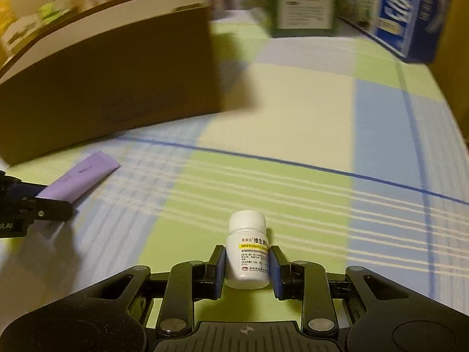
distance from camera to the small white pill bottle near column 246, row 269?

Approximately 0.124 m

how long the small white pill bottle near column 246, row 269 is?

Approximately 0.045 m

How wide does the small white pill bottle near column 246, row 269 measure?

Approximately 0.022 m

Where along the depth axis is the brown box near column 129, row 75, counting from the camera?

Approximately 0.203 m

